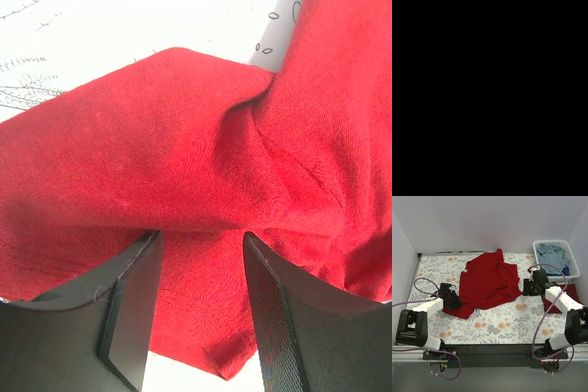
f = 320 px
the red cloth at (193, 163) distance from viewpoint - 132 millimetres
